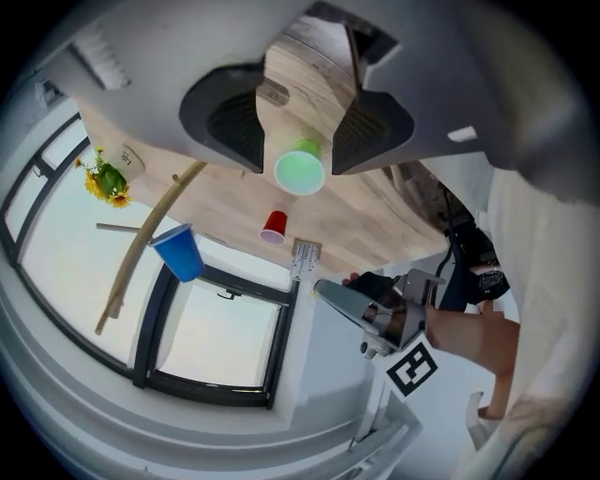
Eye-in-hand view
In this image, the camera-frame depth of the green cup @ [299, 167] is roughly 225 millimetres.
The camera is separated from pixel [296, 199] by 342 millimetres.
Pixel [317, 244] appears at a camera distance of 511 millimetres.
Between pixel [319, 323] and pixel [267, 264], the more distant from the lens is pixel [267, 264].
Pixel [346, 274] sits 744 millimetres from the camera.
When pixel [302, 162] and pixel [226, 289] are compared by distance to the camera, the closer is pixel [302, 162].
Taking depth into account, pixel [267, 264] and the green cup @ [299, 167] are 1013 millimetres apart.
